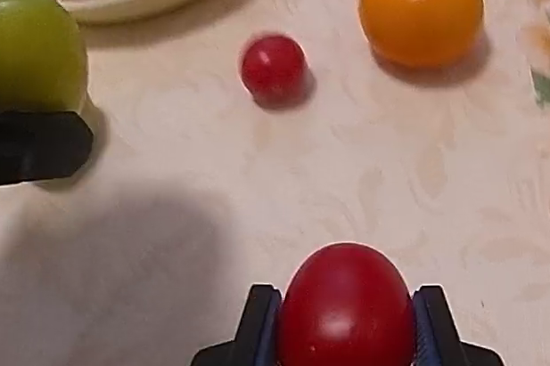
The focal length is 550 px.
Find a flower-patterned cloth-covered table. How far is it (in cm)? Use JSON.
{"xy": [431, 183], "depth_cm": 23.1}
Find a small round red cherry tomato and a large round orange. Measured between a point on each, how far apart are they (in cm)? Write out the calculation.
Small round red cherry tomato: at (273, 65), depth ≈ 24.4 cm
Large round orange: at (420, 9), depth ≈ 23.1 cm
Offset across the image ≈ 6.9 cm
Depth offset = 24.4 − 23.1 = 1.3 cm
Distance = √(offset across the image² + depth offset²) = √(6.9² + 1.3²) = 7.0 cm
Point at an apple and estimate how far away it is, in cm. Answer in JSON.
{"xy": [5, 52], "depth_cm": 12.2}
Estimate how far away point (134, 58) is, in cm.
28.4
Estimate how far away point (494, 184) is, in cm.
22.8
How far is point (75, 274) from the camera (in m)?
0.220
